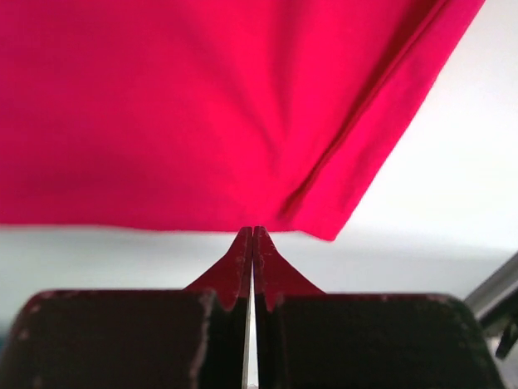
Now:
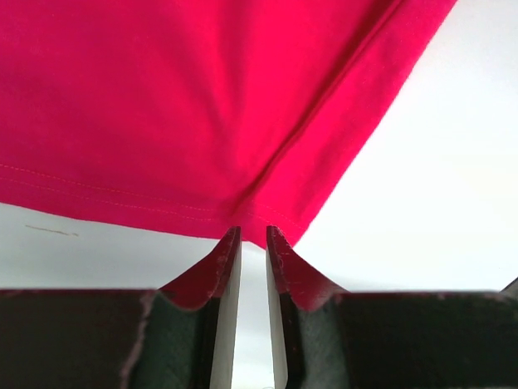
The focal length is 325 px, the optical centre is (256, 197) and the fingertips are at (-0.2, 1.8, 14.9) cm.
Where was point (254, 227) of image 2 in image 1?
[305, 221]
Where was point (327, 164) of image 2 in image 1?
[365, 164]
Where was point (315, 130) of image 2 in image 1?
[356, 137]
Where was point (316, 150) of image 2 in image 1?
[357, 153]
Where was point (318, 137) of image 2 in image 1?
[358, 142]
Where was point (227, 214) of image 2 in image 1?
[281, 211]
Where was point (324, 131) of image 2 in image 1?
[363, 137]
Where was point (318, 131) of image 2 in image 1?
[358, 137]
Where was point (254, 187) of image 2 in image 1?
[304, 187]
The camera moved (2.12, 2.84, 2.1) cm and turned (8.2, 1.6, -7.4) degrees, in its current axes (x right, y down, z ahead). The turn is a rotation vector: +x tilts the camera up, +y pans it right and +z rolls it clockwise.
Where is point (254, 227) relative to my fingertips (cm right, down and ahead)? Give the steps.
Match in image 1: (305, 221)
Lens distortion: small
Without the rotation = (305, 221) rotated by (-8.2, -1.6, 7.4) degrees = (290, 274)
Parallax in y = 274 − 227 = 47 px
Pixels from centre = 274 − 197 = 77 px
Depth = (focal length × move down − pixels from centre × move ahead) / parallax = (325 × 2.84 − 77 × 2.1) / 47 = (923 − 161.7) / 47 = 761.3 / 47 = 16.2 cm
Right of the camera = (x − centre x) × depth / focal length = (254 − 256) × 16.2 / 325 = -0.1 cm
Down from the camera = (y − centre y) × depth / focal length = (227 − 197) × 16.2 / 325 = 1.5 cm
Offset = (right, down, depth) − fingertips = (-0.1, 1.5, 16.2) − (-0.2, 1.8, 14.9) = (0.1, -0.3, 1.3) cm
Would closing now pinch that exact spot? maybe
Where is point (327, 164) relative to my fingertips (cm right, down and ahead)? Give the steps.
Match in image 1: (365, 164)
Lens distortion: small
Without the rotation = (365, 164) rotated by (-8.2, -1.6, 7.4) degrees = (355, 224)
Parallax in y = 224 − 164 = 60 px
Pixels from centre = 224 − 197 = 27 px
Depth = (focal length × move down − pixels from centre × move ahead) / parallax = (325 × 2.84 − 27 × 2.1) / 60 = (923 − 56.7) / 60 = 866.3 / 60 = 14.4 cm
Right of the camera = (x − centre x) × depth / focal length = (327 − 256) × 14.4 / 325 = 3.1 cm
Down from the camera = (y − centre y) × depth / focal length = (164 − 197) × 14.4 / 325 = -1.5 cm
Offset = (right, down, depth) − fingertips = (3.1, -1.5, 14.4) − (-0.2, 1.8, 14.9) = (3.3, -3.3, -0.5) cm
Would closing now pinch that exact spot? no
